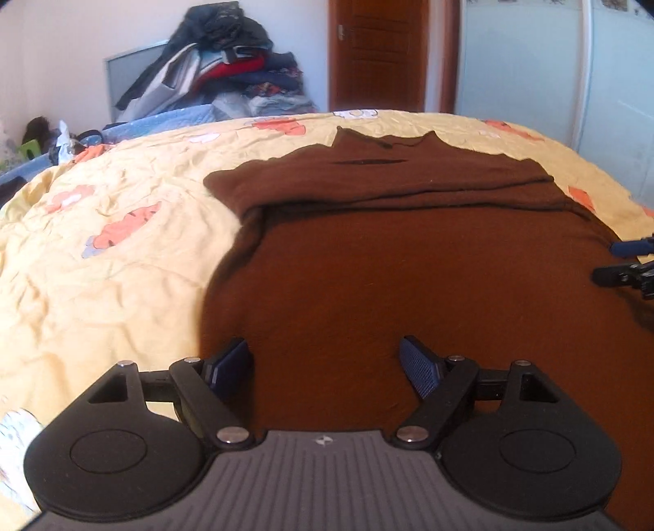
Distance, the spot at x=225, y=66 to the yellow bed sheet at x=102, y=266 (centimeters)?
About 176.8cm
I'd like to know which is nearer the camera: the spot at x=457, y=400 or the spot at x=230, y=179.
The spot at x=457, y=400
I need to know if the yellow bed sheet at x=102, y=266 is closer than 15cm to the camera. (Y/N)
N
